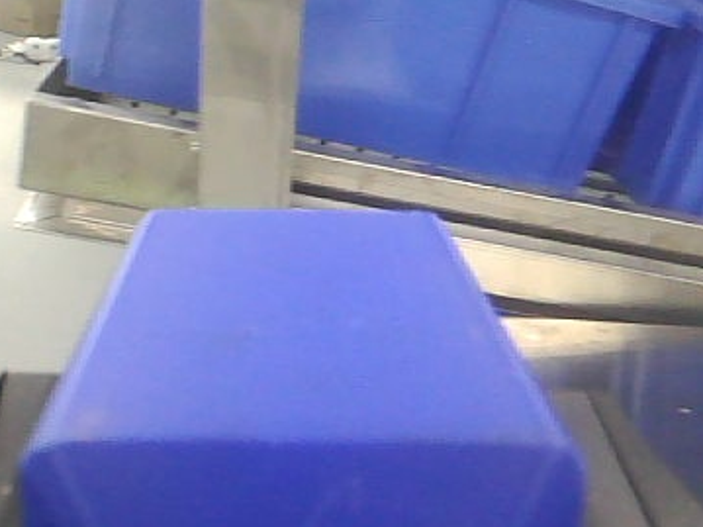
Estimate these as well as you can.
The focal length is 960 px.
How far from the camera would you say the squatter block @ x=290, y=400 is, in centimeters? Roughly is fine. Maybe 8 centimeters.
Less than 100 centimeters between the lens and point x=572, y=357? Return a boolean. True
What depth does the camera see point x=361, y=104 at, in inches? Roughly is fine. About 30 inches.
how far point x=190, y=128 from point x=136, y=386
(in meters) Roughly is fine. Roughly 0.61 meters.
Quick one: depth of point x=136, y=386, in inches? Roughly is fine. 3 inches or so.
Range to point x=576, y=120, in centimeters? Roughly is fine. It's 80 centimeters away.
